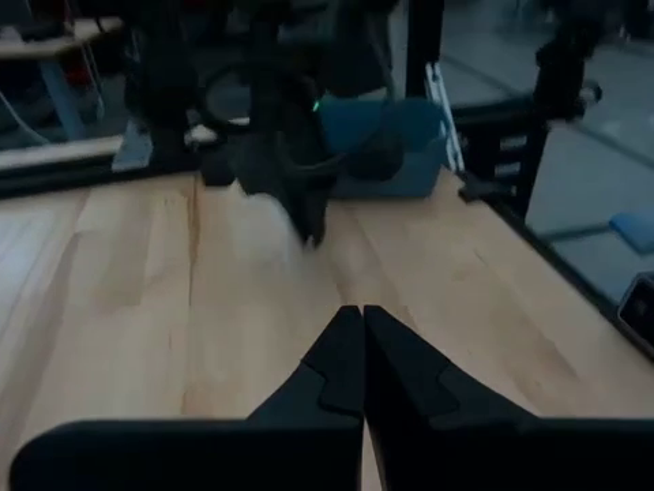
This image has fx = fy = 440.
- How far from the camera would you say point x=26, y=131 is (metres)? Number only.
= 2.64
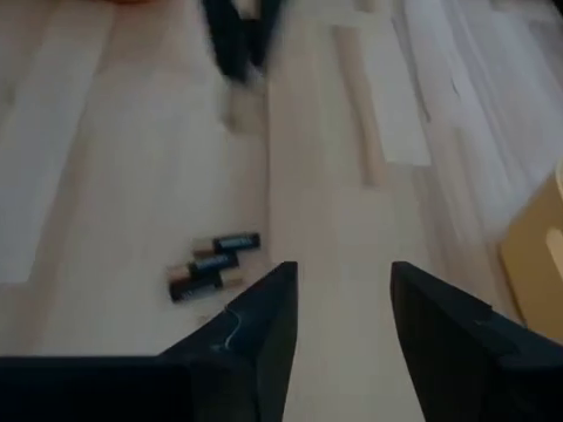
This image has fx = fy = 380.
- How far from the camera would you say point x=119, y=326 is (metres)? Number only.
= 0.22
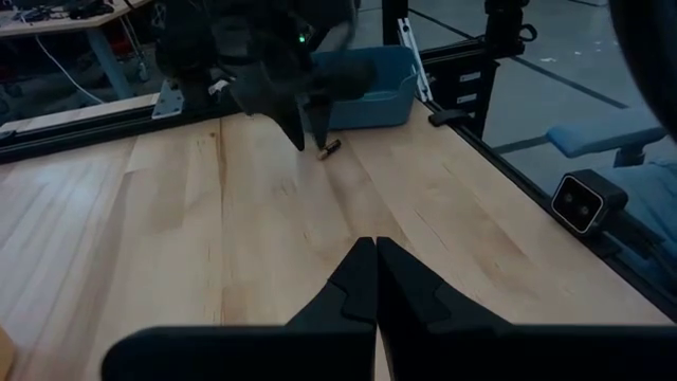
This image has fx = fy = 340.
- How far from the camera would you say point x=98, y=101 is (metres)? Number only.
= 2.55
